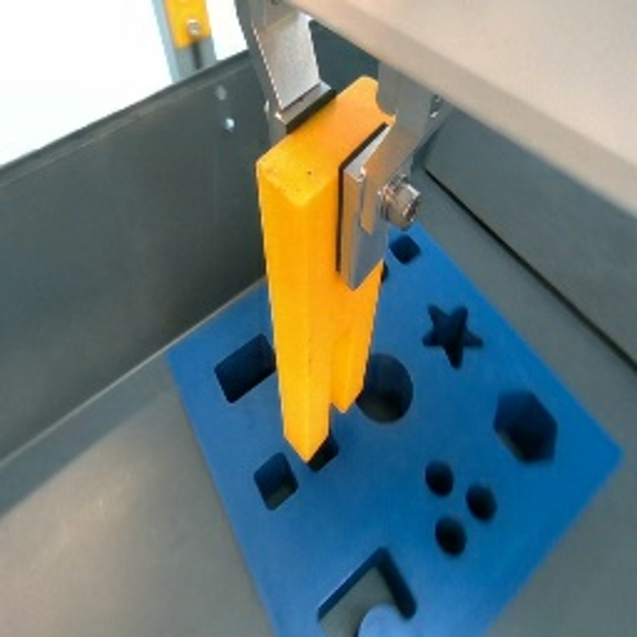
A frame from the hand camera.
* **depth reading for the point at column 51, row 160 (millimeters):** 257
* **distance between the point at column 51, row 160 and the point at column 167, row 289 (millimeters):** 112
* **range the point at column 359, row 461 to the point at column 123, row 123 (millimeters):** 241
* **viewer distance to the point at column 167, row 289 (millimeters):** 338
